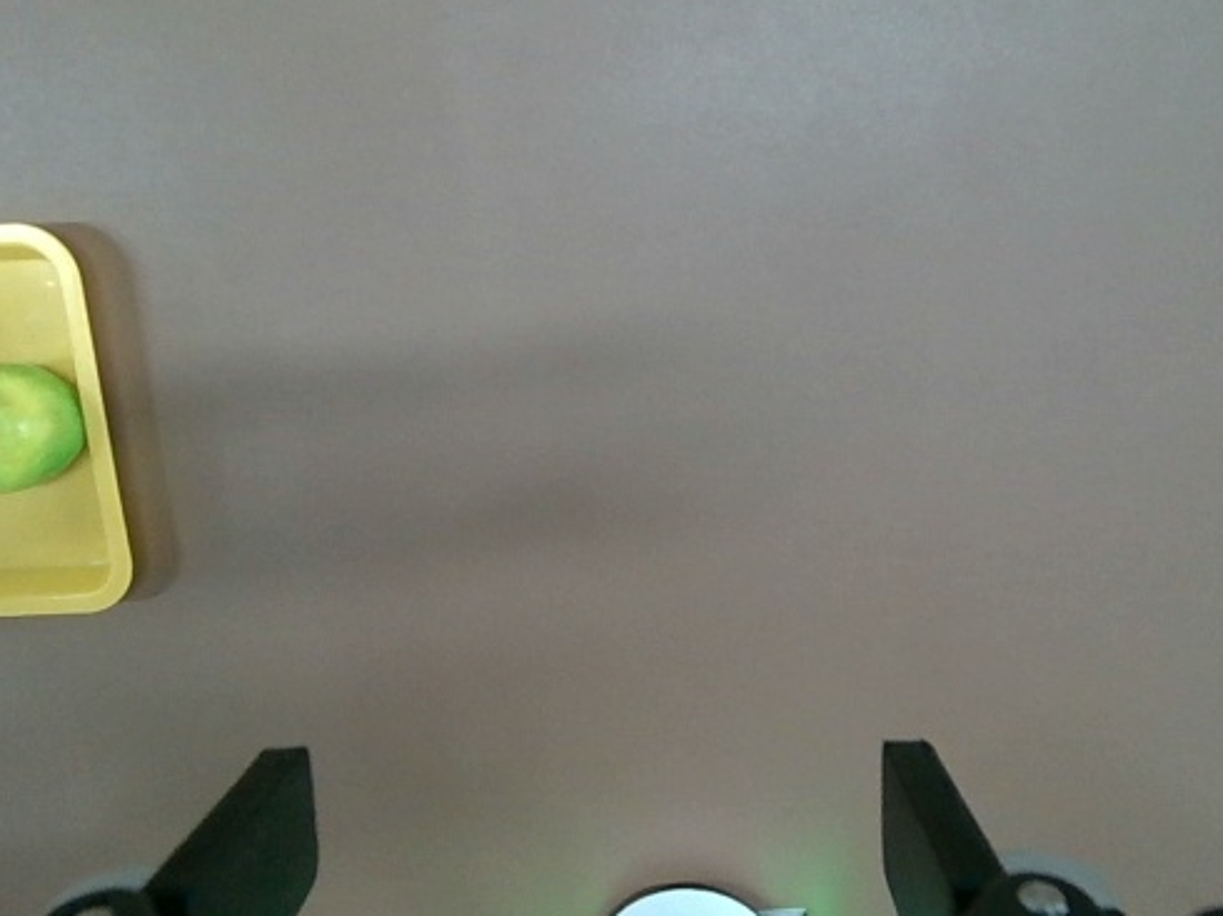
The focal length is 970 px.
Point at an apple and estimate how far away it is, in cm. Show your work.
Location: (3, 425)
Edges: (7, 365), (7, 490)
Span in pixels = 490 - 365 = 125 px
True span ≈ 7.9 cm
Distance = focal length × true span / span in pixels = 970 × 7.9 / 125 = 61.3 cm
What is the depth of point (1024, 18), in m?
0.585
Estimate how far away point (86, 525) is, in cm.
67.0
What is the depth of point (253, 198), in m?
0.619
